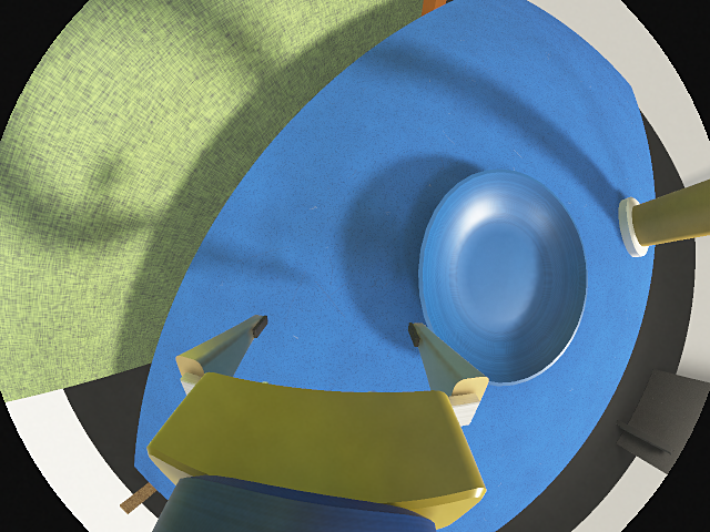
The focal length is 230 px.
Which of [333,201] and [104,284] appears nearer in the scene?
[333,201]

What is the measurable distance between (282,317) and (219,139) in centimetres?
41.5

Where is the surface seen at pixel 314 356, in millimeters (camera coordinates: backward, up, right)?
(-189, -78, -35)

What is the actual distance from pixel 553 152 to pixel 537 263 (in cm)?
15.1

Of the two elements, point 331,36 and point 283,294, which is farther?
point 331,36

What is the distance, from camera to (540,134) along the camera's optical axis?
0.191 meters

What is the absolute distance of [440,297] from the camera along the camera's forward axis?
17.1 cm

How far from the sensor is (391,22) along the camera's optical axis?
1.584 feet

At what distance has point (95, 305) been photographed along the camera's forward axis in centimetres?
25.6

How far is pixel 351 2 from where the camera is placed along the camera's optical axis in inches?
12.53

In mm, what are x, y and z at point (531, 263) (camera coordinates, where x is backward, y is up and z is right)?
(-178, 3, 168)

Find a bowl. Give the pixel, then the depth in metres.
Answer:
(503, 275), 0.179 metres

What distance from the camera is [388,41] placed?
0.705ft

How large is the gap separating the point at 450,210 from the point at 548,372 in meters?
0.205

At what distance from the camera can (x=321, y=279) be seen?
0.194 metres

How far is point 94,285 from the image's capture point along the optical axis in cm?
24.3

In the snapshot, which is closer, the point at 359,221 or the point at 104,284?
the point at 359,221

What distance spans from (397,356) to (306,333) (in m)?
0.079
